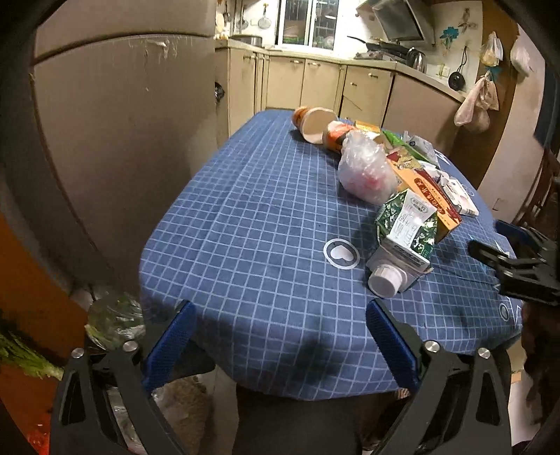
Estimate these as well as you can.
(1) Estimate how far from the lens pixel x=415, y=290 is. (in cm)
Solution: 17.6 centimetres
(2) Let me know the depth of pixel x=397, y=107. (in cm)
Solution: 83.4 centimetres
(3) If you measured straight from pixel x=120, y=281 to pixel x=352, y=119 with a ruler, what would you get (cm)?
Solution: 174.0 centimetres
